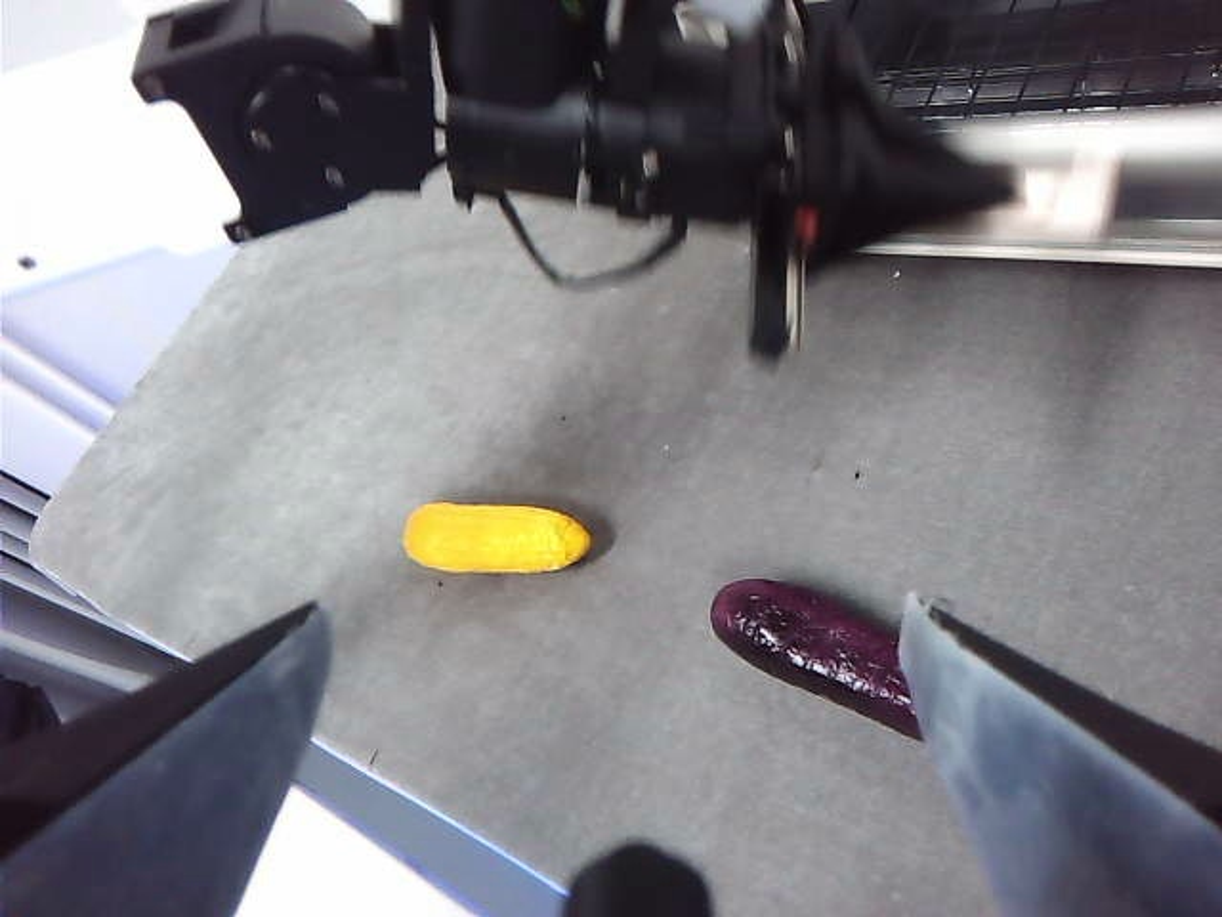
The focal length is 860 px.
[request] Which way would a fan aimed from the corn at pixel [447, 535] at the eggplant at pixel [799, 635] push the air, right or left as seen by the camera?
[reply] Right
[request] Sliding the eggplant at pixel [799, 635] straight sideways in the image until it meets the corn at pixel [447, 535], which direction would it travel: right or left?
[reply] Left
